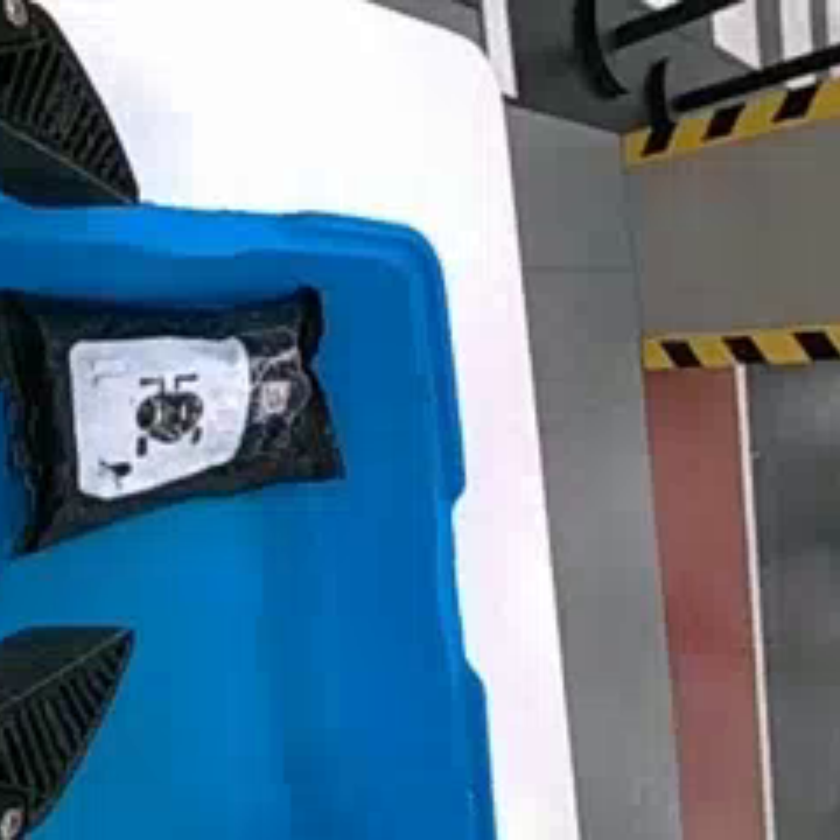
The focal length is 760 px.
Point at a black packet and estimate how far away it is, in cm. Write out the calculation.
Position in the image: (166, 397)
Opposite edges: (7, 422), (310, 367)
Apparent size = √((310 - 7)² + (422 - 367)²) = 308 px
Physical size ≈ 11.6 cm
Depth = focal length · physical size / apparent size = 760 · 11.6 / 308 = 28.6 cm
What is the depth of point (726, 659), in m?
2.88
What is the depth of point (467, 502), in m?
0.46
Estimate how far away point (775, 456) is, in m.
3.38
